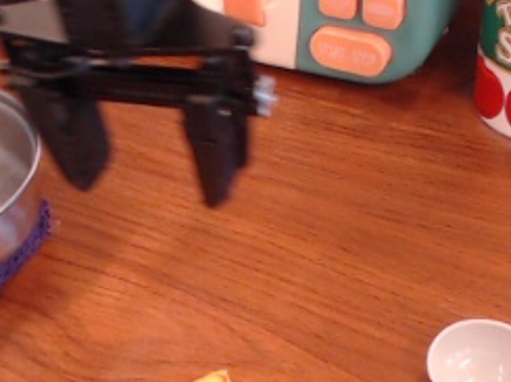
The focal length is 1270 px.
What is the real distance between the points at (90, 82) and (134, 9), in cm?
4.3
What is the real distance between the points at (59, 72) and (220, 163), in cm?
6.6
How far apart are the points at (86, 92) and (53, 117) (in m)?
0.01
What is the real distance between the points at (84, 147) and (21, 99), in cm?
3.3
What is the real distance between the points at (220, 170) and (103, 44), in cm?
5.8
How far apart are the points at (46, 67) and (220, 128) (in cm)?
7.0
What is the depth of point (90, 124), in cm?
47.2
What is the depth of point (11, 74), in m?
0.44
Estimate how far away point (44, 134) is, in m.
0.46
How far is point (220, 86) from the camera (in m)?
0.42
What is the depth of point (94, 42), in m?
0.42
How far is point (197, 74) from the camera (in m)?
0.43
